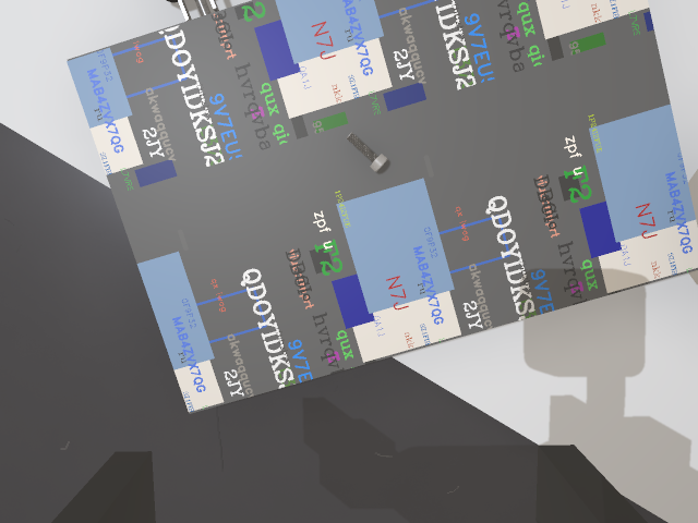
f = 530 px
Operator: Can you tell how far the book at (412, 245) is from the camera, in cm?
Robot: Looks like 23.6 cm.
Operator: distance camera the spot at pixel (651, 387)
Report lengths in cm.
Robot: 26.6 cm from the camera.
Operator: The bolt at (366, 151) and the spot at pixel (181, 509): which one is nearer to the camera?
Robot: It's the bolt at (366, 151).
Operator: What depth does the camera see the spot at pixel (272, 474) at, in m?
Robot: Close to 0.277 m.
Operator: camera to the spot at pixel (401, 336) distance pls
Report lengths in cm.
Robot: That's 24.1 cm.
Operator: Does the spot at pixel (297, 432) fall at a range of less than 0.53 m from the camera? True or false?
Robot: True.
